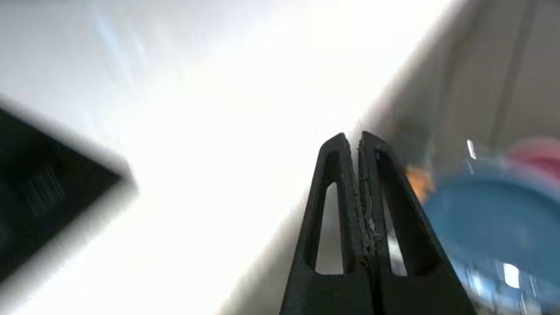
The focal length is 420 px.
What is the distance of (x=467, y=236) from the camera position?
485 millimetres

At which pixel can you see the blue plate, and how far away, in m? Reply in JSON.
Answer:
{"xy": [513, 236], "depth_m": 0.465}

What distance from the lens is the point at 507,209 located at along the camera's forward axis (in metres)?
0.467

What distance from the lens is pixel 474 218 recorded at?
0.482 meters

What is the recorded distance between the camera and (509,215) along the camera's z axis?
46.7 centimetres
